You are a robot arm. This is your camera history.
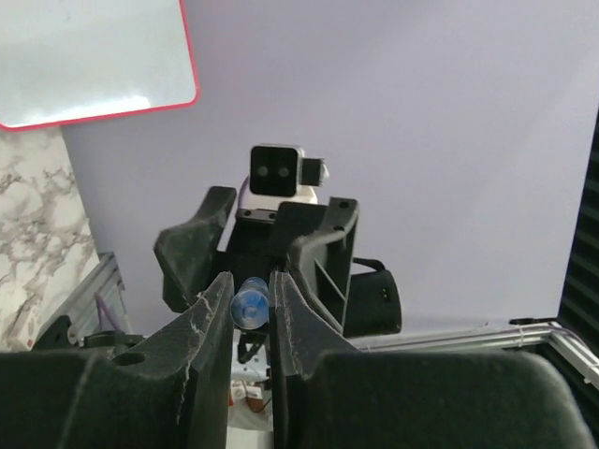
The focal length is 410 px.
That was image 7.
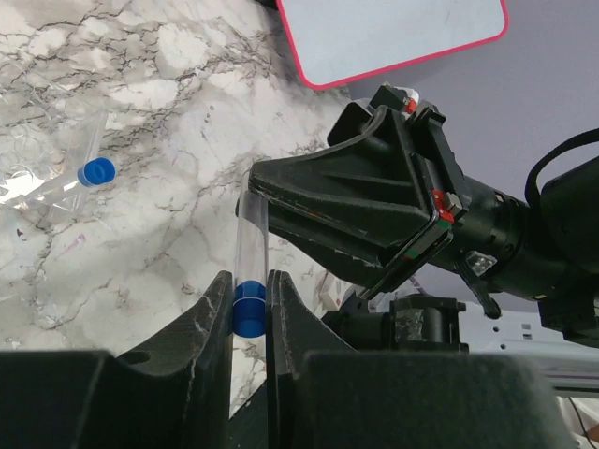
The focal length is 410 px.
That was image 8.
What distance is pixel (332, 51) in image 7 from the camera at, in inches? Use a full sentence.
Pixel (332, 51) in image 7 sits 27.5 inches from the camera.
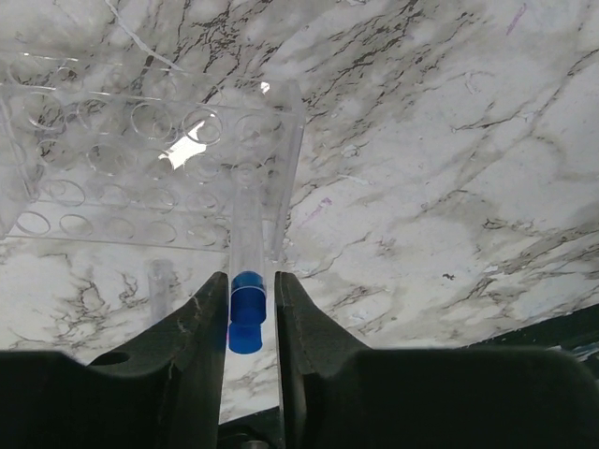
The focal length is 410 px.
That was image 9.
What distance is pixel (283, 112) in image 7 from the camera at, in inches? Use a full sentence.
Pixel (283, 112) in image 7 is at a depth of 28.6 inches.
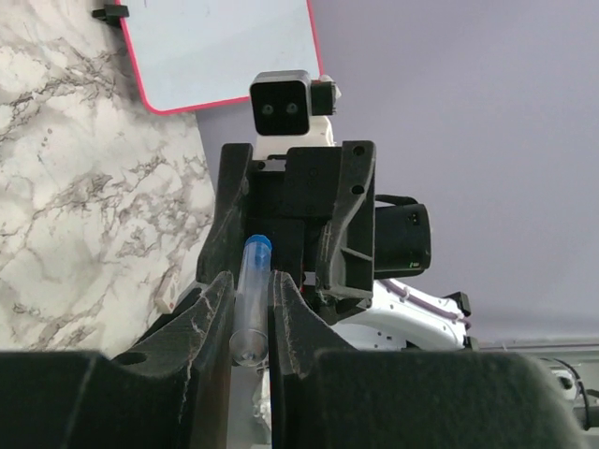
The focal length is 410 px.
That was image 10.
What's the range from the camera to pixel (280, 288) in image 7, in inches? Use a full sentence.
The distance from the camera to pixel (280, 288) in image 7 comes out to 4.8 inches.
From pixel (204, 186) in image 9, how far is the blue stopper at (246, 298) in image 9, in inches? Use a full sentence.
The real-world distance between pixel (204, 186) in image 9 and the blue stopper at (246, 298) in image 9 is approximately 3.4 inches.
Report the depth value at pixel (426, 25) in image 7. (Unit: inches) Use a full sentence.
The image puts pixel (426, 25) in image 7 at a depth of 27.5 inches.
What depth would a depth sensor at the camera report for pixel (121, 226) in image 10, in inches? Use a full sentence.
The depth at pixel (121, 226) in image 10 is 20.0 inches.
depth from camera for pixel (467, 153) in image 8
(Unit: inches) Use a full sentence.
Pixel (467, 153) in image 8 appears at a camera distance of 27.0 inches.
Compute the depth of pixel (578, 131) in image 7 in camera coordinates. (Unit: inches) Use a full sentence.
The range from the camera to pixel (578, 131) in image 7 is 31.2 inches.
